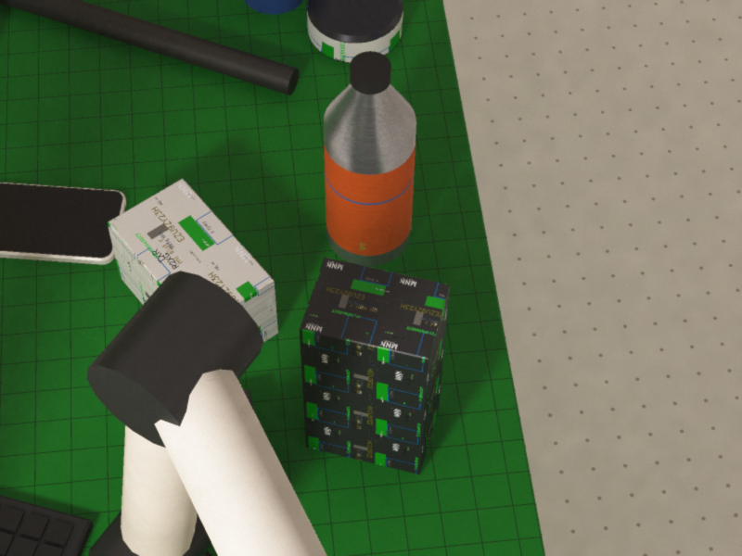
does the camera sit more than 200 cm from the bottle at [369, 165]
Return a boolean. Answer: False
depth of the box at [372, 363]
Report lengths in cm. Answer: 106.3
What's the distance to point [254, 311] from the camera position in cm? Answer: 119.9
From this vantage point, how far off is point [733, 82] in cm? Answer: 223.3
Depth-wise, point [185, 366] or point [378, 390]: which comes first? Answer: point [185, 366]
camera to point [466, 410] distance pls
Report lengths in cm. Answer: 121.0
Please determine how far apart the box at [372, 363] and the bottle at [369, 165] are. Report lengths in cm. Answer: 17.9
what is distance of point [70, 261] to the camera
Report lengths in cm. Answer: 128.1
